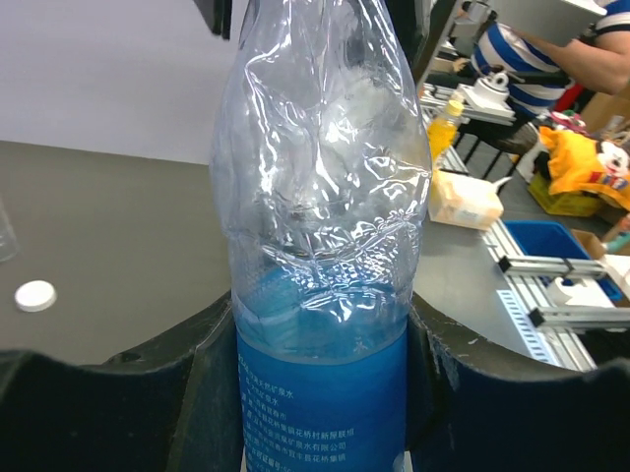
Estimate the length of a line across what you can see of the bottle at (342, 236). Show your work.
Actual span ~ 4.6 cm
Edge pixels: (227, 236), (419, 236)
Span in pixels = 419 - 227 = 192 px
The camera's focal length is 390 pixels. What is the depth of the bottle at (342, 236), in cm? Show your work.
Depth = focal length * actual span / span in pixels = 390 * 4.6 / 192 = 9.3 cm
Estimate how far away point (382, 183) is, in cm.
8.9
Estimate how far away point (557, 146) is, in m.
2.49
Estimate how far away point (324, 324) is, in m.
0.09
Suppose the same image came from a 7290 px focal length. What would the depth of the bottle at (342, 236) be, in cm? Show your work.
Depth = focal length * actual span / span in pixels = 7290 * 4.6 / 192 = 174.7 cm
